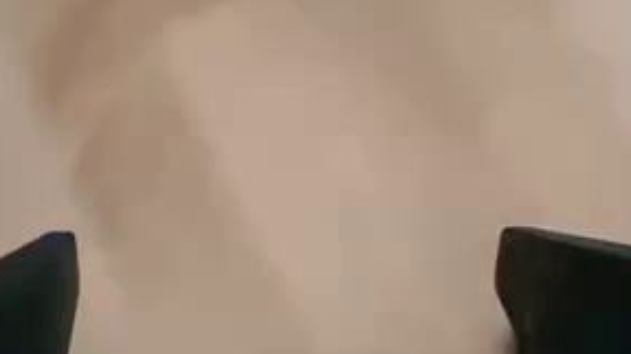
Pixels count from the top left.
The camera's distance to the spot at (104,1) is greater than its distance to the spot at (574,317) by 16 cm.
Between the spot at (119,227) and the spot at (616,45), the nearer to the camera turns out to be the spot at (119,227).
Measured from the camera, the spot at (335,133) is 25 cm away.
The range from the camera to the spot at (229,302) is 23 cm.
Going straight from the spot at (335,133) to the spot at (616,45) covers 12 cm.
